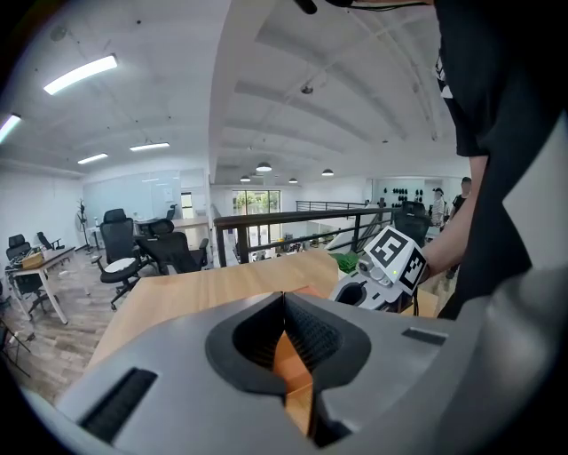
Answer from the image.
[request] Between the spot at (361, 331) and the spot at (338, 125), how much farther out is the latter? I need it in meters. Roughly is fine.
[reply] Approx. 3.5 m.
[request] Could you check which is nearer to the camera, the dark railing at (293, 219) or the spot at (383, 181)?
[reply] The dark railing at (293, 219).
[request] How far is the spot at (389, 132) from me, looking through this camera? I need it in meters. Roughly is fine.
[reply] Approx. 3.4 m.
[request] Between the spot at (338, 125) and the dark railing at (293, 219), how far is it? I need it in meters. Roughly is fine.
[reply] Approx. 4.5 m.
